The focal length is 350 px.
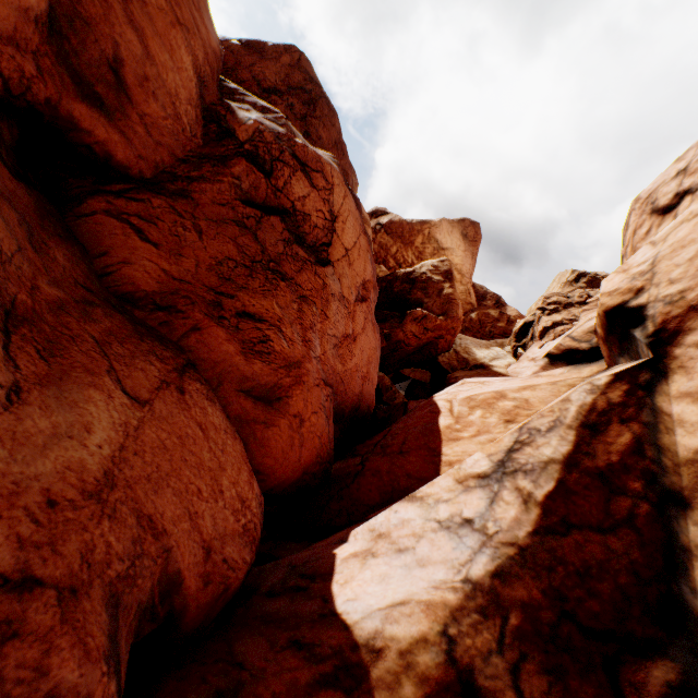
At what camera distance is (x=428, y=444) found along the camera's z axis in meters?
11.6

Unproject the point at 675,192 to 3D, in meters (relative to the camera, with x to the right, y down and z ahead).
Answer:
(9.71, -4.65, 10.38)

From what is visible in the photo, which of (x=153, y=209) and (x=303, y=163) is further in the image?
(x=303, y=163)

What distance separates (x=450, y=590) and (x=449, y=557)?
599mm

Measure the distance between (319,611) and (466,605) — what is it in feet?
7.70

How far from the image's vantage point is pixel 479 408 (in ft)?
40.0

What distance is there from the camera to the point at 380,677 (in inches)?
188

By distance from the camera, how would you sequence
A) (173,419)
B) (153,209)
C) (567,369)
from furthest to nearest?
(567,369)
(153,209)
(173,419)

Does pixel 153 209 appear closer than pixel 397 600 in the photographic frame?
No

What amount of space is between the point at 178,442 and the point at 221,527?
172 centimetres

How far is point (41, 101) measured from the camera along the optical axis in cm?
831

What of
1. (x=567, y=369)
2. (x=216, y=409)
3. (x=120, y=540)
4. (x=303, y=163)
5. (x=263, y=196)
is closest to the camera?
(x=120, y=540)

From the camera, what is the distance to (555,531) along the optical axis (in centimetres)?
577

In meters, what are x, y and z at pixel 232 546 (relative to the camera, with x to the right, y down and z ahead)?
(-2.07, 3.53, 6.23)

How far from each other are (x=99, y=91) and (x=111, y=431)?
33.2 ft

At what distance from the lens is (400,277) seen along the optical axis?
37.2 m

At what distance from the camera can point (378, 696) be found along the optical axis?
4.66 metres

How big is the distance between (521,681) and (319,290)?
11957mm

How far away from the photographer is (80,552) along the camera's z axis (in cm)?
382

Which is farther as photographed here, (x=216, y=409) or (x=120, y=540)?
(x=216, y=409)

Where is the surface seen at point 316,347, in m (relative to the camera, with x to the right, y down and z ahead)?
(-1.15, -0.06, 12.48)

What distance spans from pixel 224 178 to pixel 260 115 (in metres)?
5.40

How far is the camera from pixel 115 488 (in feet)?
15.2
